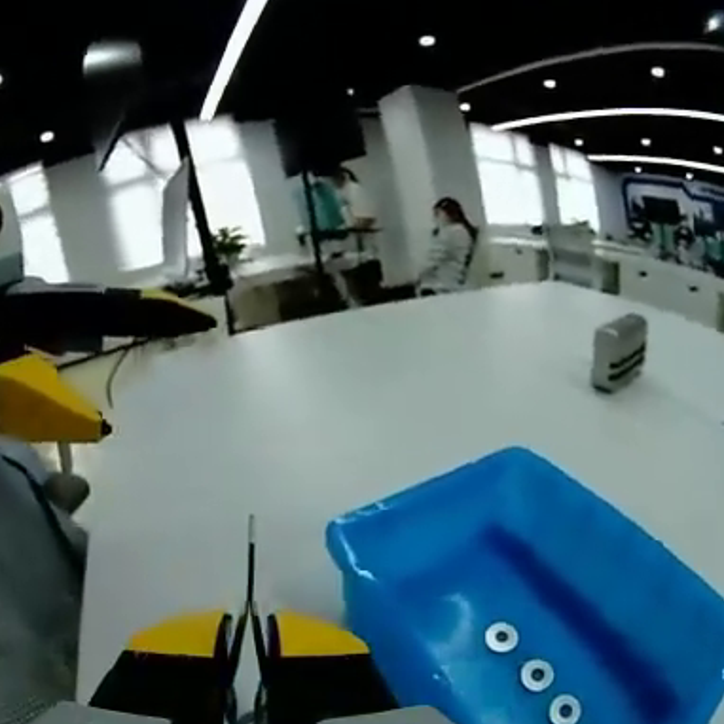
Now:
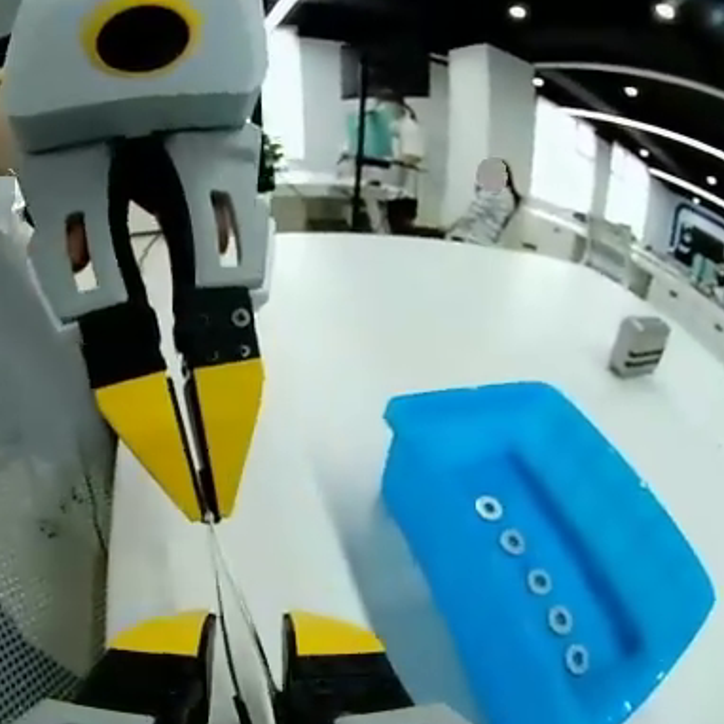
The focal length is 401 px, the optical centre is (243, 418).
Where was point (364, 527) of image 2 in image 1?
hidden
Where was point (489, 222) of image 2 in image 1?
[453, 264]
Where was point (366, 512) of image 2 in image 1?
hidden
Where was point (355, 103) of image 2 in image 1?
[298, 179]
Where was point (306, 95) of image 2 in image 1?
[254, 180]
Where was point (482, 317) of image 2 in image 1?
[451, 375]
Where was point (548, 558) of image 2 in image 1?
[547, 642]
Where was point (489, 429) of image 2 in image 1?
[459, 518]
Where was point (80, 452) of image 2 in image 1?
[41, 607]
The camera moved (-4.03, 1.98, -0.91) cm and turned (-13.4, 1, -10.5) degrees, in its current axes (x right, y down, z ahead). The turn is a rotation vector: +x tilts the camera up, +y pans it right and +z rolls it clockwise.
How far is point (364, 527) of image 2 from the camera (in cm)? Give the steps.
Same point in image 1: hidden, so can't triangulate
Estimated depth ≈ 18.3 cm
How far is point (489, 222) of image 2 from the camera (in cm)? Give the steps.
Same point in image 1: (453, 264)
Lens distortion: too large to triangulate
Estimated depth ≈ 165.4 cm
